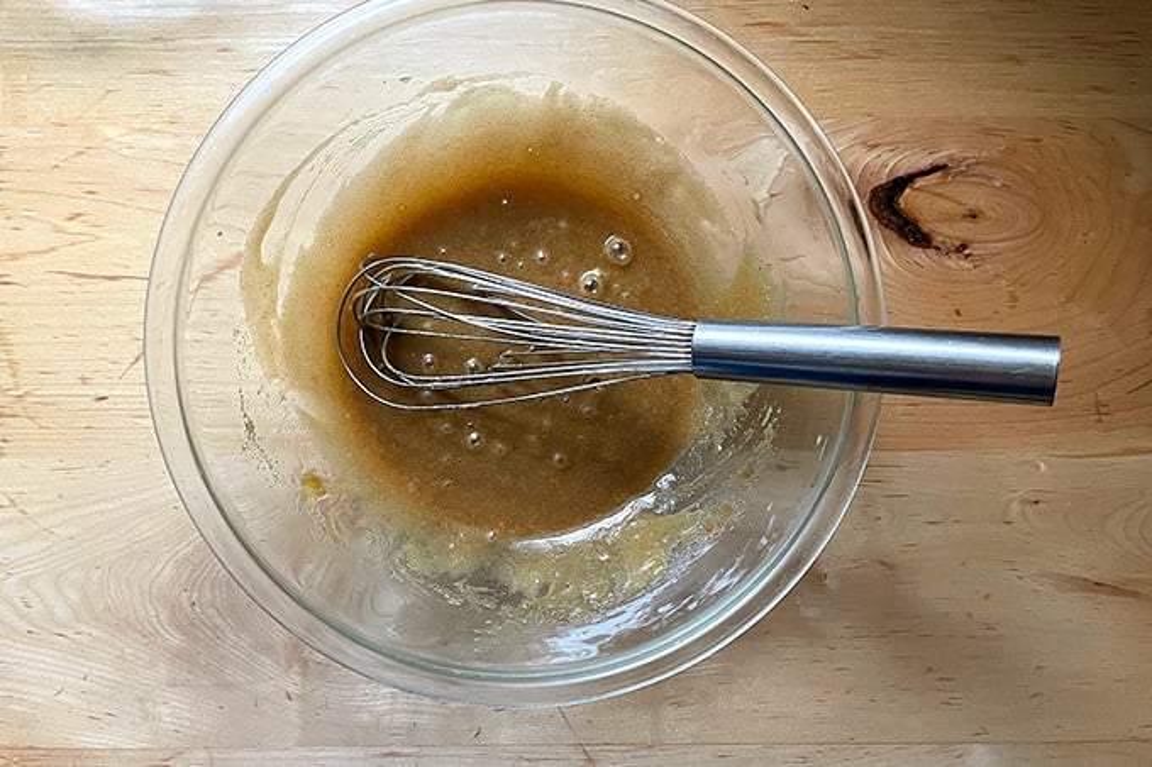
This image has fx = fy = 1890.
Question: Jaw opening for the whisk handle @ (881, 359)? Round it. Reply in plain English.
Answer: 0.02 meters wide.

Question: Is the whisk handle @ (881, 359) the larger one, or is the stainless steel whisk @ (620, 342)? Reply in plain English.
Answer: It's the stainless steel whisk.

